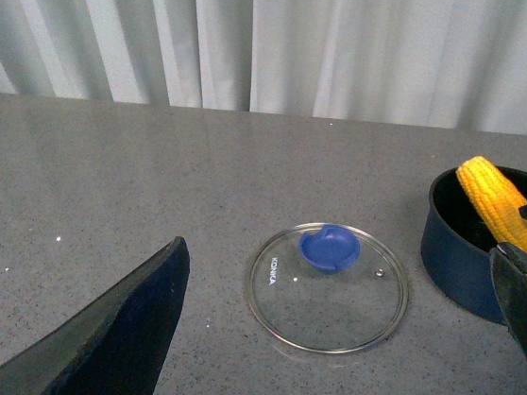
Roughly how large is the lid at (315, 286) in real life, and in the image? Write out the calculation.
Actual size ≈ 16.4 cm
Edges: (249, 278), (406, 298)
Size in the image = √((406 - 249)² + (298 - 278)²) = 158 px
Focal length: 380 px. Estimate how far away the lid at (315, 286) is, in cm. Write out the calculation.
Depth = focal length × actual size / size in the image = 380 × 16.4 / 158 = 39.4 cm
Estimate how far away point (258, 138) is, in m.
0.69
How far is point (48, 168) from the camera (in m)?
0.59
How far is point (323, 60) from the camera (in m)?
0.69
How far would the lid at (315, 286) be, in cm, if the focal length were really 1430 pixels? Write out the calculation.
Depth = focal length × actual size / size in the image = 1430 × 16.4 / 158 = 148.4 cm
